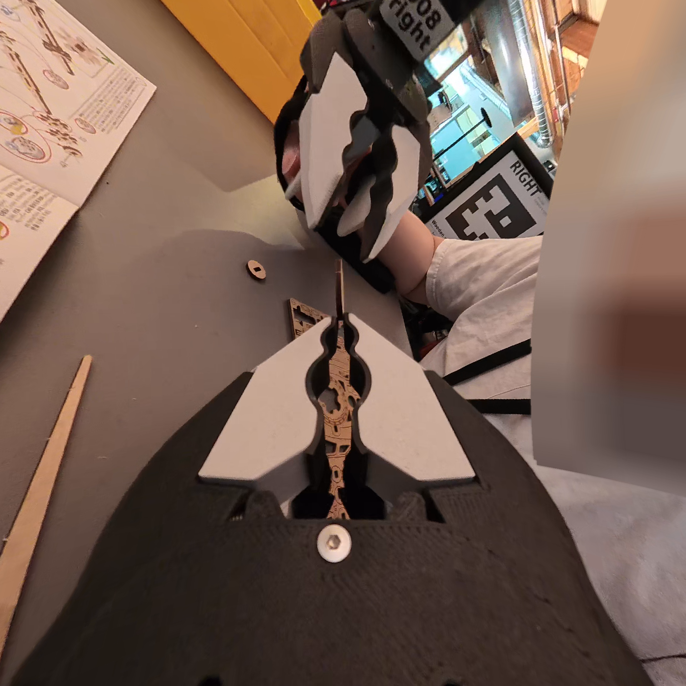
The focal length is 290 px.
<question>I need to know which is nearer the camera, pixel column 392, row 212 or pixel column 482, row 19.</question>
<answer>Pretty sure it's pixel column 392, row 212.</answer>
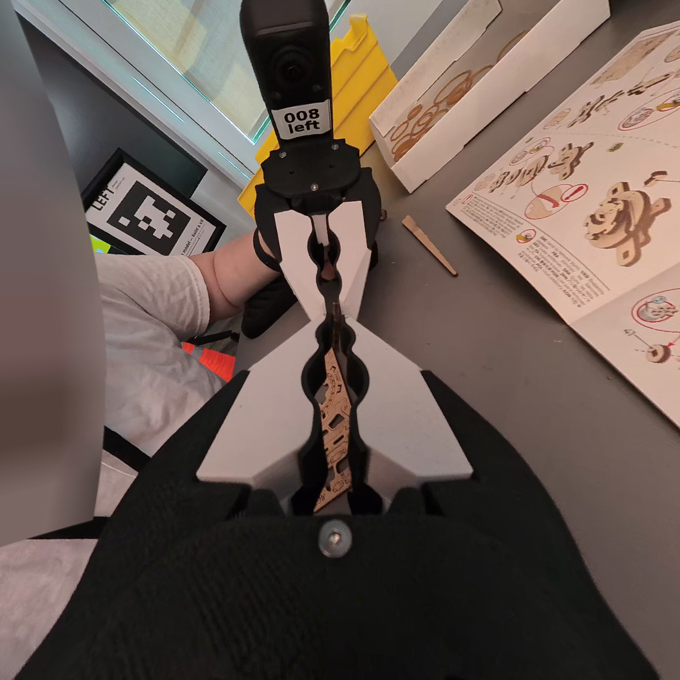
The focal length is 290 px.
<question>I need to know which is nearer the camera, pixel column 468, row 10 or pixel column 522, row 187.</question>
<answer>Pretty sure it's pixel column 522, row 187.</answer>
